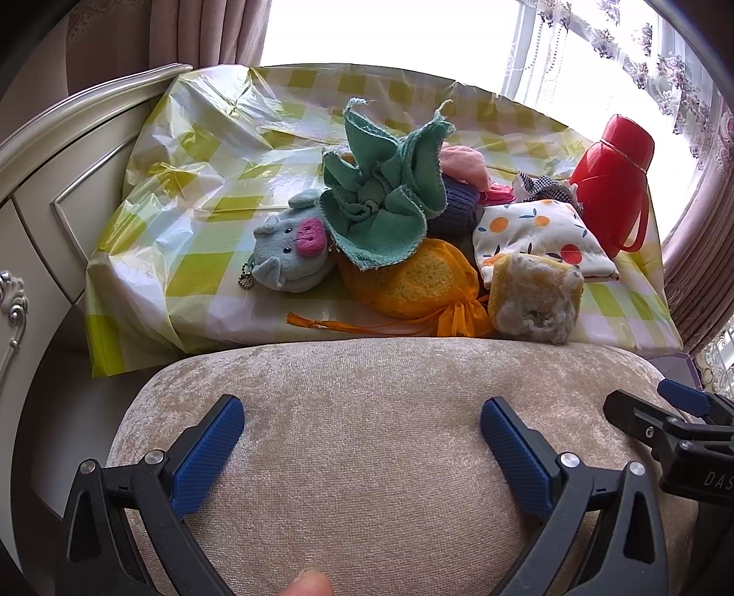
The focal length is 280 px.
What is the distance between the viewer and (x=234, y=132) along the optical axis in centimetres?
33.8

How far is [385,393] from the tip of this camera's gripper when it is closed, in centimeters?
1.5

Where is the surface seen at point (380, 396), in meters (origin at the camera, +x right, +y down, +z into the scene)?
(0.008, 0.035, 0.118)

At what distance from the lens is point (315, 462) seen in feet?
0.302

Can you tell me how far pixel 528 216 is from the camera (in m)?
0.195

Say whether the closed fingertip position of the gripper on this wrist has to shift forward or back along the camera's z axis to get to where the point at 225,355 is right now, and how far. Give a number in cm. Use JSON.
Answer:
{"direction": "forward", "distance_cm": 2.5}

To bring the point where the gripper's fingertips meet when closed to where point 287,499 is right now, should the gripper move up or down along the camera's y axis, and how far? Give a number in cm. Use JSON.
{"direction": "down", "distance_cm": 2.7}

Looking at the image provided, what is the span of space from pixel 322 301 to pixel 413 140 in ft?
0.469

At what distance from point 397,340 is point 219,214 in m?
0.256

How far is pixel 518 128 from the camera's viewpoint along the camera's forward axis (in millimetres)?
501

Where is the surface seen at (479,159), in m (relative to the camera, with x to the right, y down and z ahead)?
(0.119, -0.160, 0.239)

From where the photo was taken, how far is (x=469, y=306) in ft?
0.608

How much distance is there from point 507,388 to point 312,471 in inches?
3.73

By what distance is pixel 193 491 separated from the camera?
0.064 metres

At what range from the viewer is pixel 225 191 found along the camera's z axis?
0.314 m

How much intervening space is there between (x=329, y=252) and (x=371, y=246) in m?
0.033

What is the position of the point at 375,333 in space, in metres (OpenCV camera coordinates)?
(0.009, 0.011, 0.191)

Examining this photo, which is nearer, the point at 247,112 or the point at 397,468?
the point at 397,468

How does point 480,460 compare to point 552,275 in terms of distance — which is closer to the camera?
point 480,460

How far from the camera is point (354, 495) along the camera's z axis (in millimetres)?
81

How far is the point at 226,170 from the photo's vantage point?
337mm

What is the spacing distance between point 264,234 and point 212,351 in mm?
100

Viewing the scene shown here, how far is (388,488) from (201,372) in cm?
11.7

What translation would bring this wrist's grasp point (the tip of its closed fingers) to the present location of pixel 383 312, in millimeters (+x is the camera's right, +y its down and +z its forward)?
(15, -37, 61)

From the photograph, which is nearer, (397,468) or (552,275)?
(397,468)

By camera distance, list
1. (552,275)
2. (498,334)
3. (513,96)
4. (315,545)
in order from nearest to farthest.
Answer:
1. (315,545)
2. (552,275)
3. (498,334)
4. (513,96)

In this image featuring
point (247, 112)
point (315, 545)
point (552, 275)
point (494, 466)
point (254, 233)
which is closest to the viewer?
point (315, 545)
